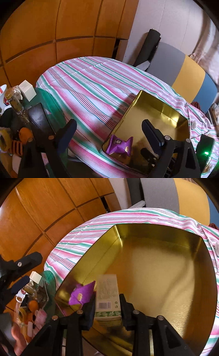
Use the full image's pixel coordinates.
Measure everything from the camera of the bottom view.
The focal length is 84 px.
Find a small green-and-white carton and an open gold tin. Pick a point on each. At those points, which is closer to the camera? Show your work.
Small green-and-white carton: at (107, 294), depth ≈ 10.0 cm
Open gold tin: at (171, 265), depth ≈ 14.7 cm
Depths: 10.0 < 14.7
Closer to the camera: small green-and-white carton
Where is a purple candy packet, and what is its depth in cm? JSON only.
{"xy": [82, 294], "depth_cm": 14.4}
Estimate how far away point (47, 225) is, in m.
0.463
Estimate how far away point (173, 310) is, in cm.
10.3
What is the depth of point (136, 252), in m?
0.205
